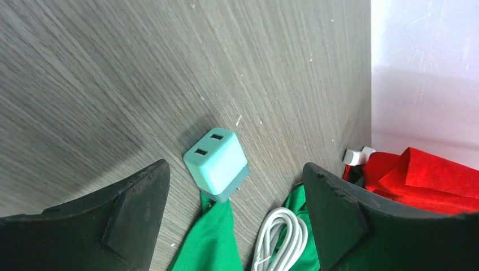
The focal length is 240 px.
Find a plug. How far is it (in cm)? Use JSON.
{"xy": [215, 158], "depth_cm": 17.4}
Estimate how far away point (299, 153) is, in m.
0.34
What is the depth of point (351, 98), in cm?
45.3
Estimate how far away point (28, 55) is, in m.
0.11
